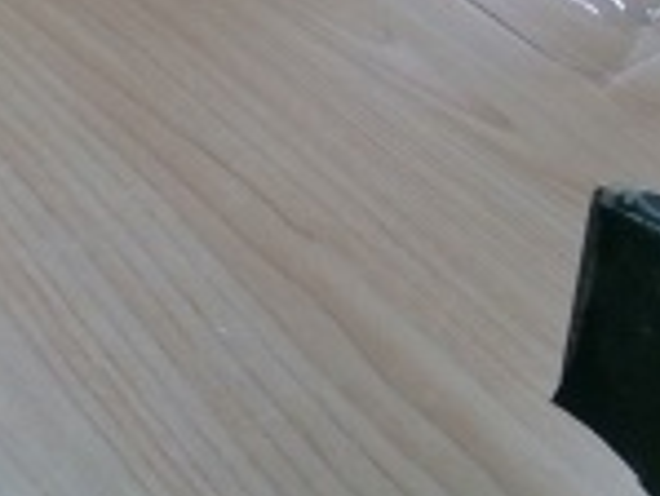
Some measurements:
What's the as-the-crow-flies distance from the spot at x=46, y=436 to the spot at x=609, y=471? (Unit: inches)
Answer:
5.1
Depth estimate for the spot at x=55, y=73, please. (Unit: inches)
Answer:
10.8
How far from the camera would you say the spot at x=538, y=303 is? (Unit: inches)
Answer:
10.6
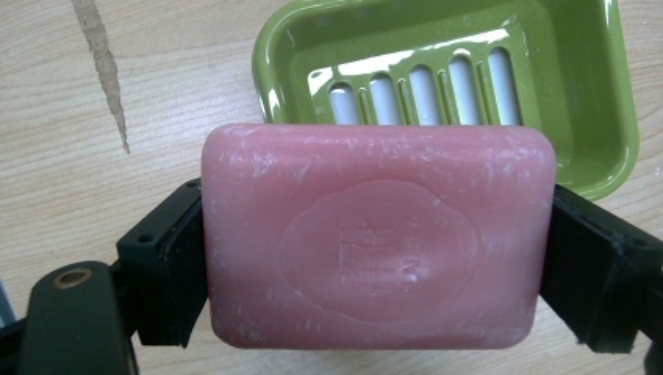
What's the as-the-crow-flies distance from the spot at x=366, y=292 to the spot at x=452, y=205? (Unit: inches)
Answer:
1.1
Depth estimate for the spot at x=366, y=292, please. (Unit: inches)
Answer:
3.0
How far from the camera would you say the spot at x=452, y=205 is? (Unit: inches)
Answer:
2.8
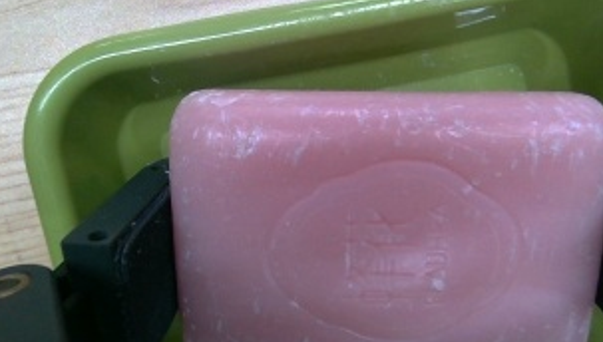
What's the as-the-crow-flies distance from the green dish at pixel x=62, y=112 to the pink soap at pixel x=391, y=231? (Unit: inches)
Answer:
2.5
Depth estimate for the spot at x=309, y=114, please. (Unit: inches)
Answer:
2.7
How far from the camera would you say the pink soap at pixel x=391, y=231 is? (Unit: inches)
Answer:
2.8
